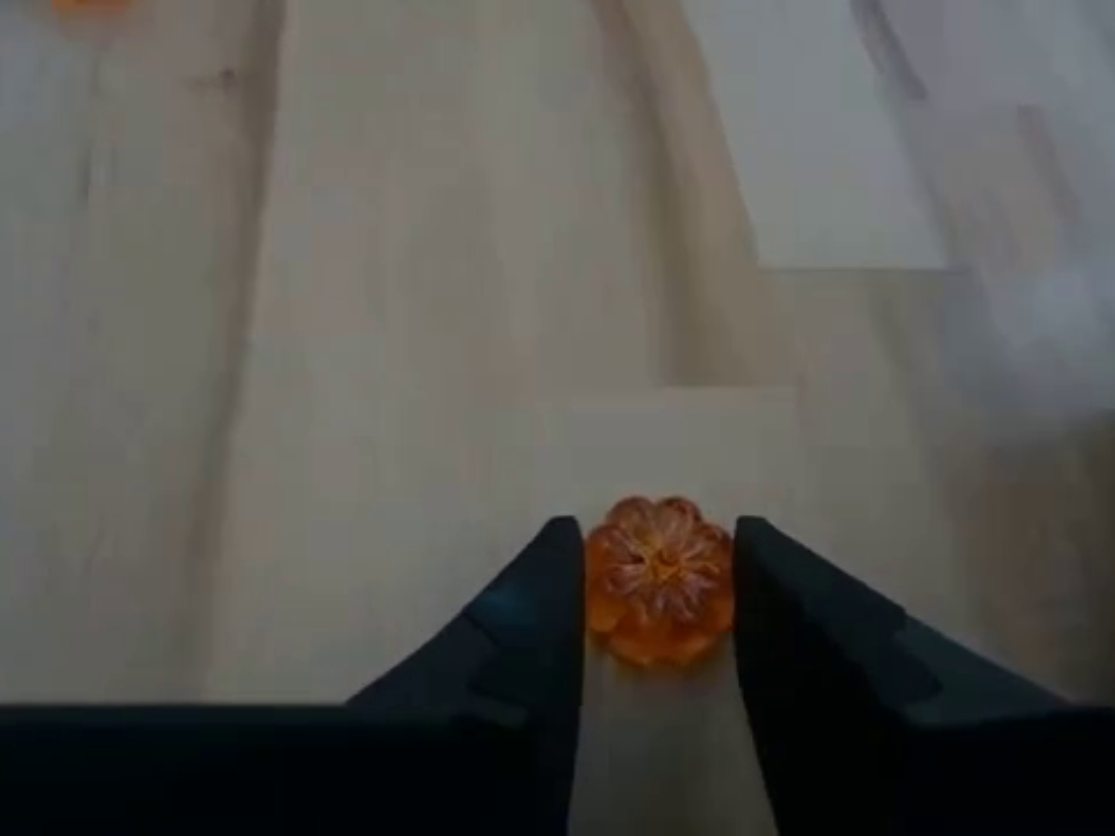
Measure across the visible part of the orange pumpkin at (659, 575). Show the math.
Real size ≈ 2.5 cm
Edge pixels: (659, 498), (659, 667)
Size in the image = 667 - 498 = 169 px
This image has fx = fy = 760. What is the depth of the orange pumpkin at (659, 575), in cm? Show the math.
Depth = focal length · real size / size in the image = 760 · 2.5 / 169 = 11.2 cm
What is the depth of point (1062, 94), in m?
0.18
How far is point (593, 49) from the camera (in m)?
0.17
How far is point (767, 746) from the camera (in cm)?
8.6
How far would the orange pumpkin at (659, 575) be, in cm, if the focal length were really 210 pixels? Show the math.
Depth = focal length · real size / size in the image = 210 · 2.5 / 169 = 3.1 cm
